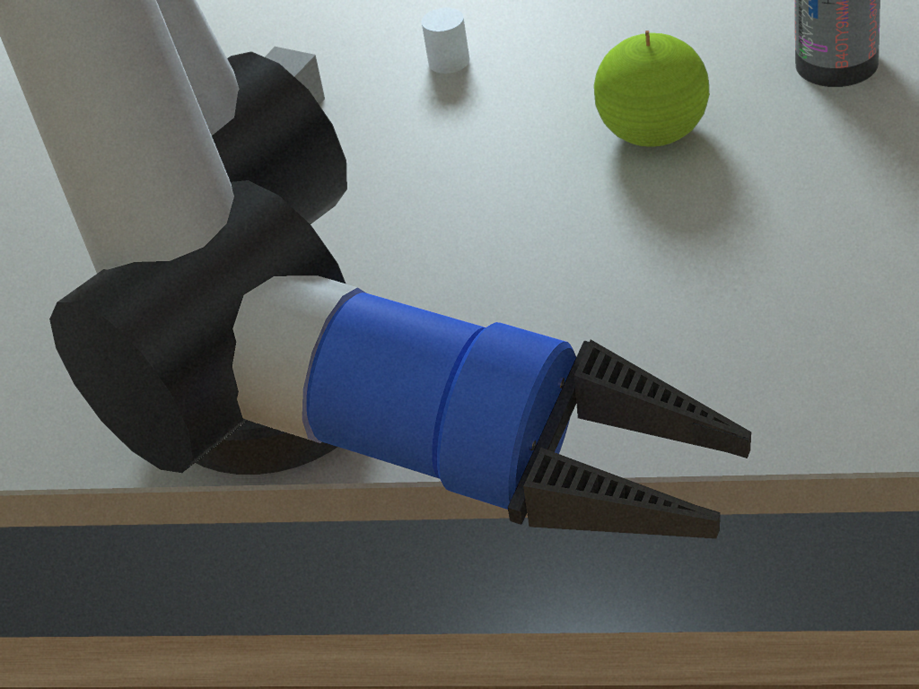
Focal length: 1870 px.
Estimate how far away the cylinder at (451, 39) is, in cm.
127.7
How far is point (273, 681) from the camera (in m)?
0.579
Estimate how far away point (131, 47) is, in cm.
84.0
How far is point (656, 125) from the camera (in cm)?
116.2
